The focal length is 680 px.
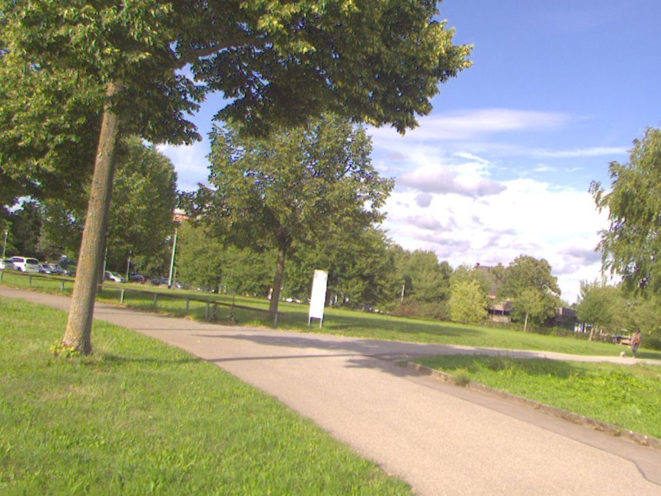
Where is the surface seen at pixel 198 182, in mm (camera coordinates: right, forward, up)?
(-4039, 21668, 1881)

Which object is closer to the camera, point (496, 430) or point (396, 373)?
point (496, 430)

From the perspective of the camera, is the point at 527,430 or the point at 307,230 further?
the point at 307,230

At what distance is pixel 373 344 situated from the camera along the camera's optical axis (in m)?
20.6

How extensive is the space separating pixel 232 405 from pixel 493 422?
337 cm

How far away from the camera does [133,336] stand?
14.9 m

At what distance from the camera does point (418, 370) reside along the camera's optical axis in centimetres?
1358

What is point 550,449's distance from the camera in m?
7.32

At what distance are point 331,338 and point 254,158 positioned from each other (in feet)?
19.4

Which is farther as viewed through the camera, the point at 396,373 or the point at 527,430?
the point at 396,373

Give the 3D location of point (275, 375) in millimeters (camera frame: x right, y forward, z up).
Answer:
(-887, 11106, -2005)

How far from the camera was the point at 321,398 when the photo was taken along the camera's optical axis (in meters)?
9.37

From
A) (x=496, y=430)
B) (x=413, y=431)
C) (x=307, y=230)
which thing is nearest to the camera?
(x=413, y=431)

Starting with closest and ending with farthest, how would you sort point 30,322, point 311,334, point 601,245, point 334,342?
point 30,322, point 334,342, point 311,334, point 601,245

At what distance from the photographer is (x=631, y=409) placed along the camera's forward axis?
1134 cm

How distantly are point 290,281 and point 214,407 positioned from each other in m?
47.6

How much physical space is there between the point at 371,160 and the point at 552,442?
16544 millimetres

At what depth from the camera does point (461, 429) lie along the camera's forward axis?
8011mm

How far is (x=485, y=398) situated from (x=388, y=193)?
45.2 feet

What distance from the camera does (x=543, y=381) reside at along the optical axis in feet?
47.5

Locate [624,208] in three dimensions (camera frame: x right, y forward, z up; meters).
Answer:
(14.06, 31.86, 1.84)

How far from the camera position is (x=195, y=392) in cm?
890

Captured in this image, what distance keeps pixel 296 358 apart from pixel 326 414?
5.60 m
